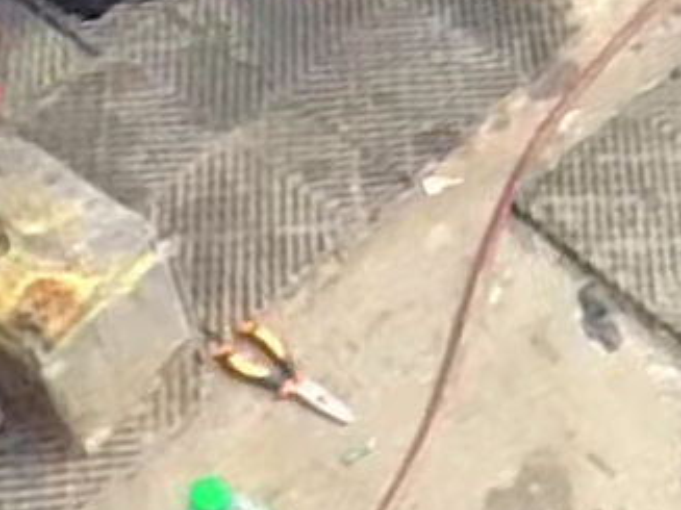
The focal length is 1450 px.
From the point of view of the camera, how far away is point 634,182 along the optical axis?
1.54 meters

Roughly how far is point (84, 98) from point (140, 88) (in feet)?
0.20

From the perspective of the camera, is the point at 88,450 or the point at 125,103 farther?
the point at 125,103

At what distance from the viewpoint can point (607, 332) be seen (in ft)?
4.79

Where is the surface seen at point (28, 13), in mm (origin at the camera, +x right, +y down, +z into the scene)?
(-352, -274, 1724)

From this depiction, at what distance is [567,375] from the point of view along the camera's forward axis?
1.44 m

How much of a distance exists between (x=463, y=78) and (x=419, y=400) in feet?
1.35

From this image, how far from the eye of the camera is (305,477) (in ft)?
4.63

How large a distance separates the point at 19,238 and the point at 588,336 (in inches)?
21.97

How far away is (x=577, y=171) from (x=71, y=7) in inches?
24.37

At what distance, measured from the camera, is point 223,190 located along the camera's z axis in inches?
63.03

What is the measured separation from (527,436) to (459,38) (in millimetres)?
517

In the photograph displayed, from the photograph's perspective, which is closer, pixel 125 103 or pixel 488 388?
pixel 488 388

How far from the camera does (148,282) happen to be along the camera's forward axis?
1.34m

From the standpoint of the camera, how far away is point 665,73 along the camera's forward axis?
1.63m

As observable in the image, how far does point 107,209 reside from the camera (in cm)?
136.4

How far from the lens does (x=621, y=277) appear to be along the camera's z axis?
1486 mm

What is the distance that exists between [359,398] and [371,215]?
0.729 ft

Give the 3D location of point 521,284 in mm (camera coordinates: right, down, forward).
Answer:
(189, 30, 1505)

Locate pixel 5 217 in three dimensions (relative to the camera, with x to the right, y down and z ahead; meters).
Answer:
(-0.296, -0.032, 1.341)
